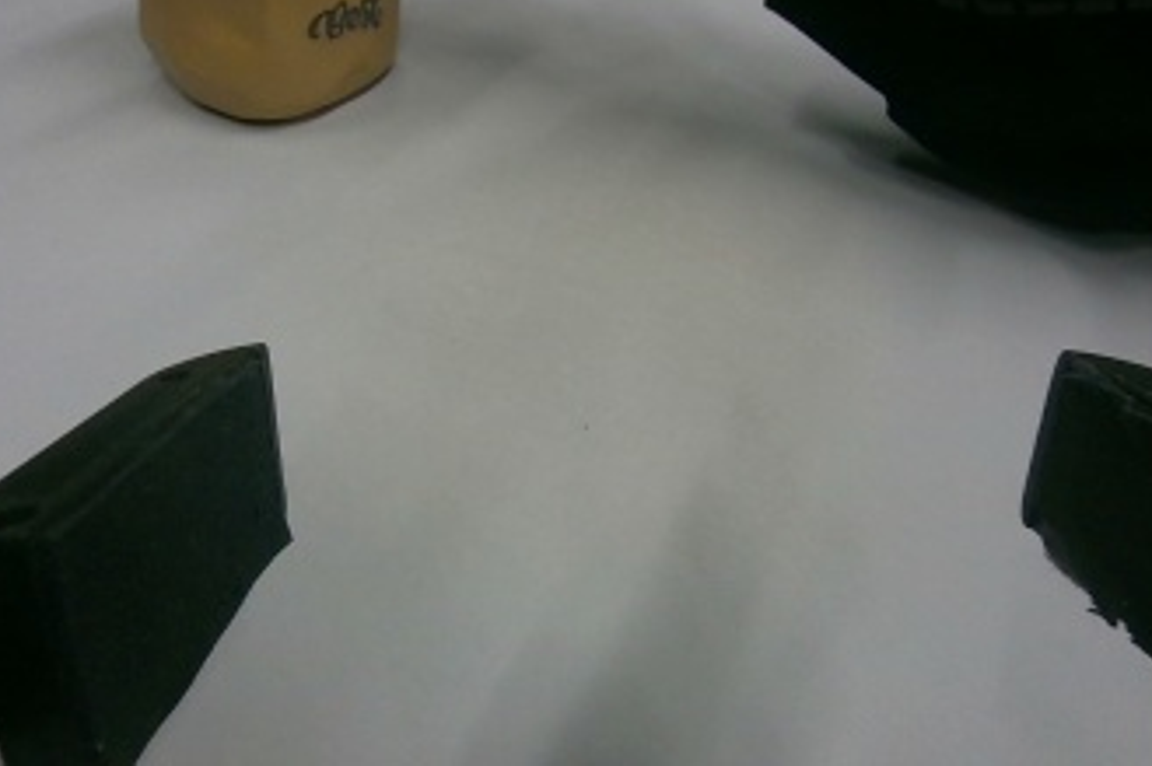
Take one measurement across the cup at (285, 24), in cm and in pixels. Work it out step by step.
True size ≈ 8.0 cm
Edges: (141, 24), (397, 24)
Size in pixels = 397 - 141 = 256 px
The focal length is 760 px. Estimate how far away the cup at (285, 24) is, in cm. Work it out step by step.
Distance = focal length * true size / size in pixels = 760 * 8.0 / 256 = 23.8 cm
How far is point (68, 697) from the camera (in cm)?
5.8
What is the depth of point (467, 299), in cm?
21.5
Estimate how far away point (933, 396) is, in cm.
22.0
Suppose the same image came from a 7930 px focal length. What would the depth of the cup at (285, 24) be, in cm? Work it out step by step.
Distance = focal length * true size / size in pixels = 7930 * 8.0 / 256 = 247.8 cm
